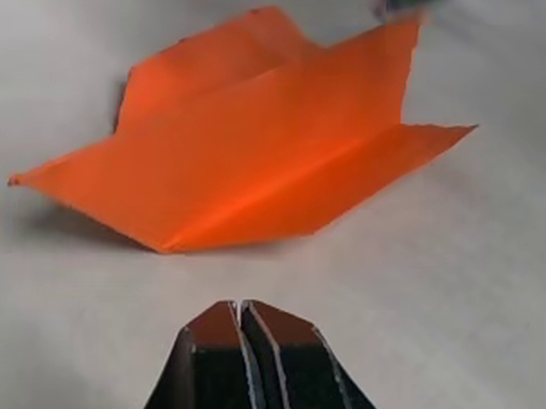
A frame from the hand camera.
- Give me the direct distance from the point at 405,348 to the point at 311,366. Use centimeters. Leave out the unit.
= 11.6
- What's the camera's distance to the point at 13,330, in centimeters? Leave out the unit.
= 15.3
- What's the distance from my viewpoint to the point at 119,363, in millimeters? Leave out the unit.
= 156
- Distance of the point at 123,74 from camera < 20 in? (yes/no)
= yes
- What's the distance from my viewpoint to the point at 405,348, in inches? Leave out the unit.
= 7.2
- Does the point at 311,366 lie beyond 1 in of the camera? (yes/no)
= yes
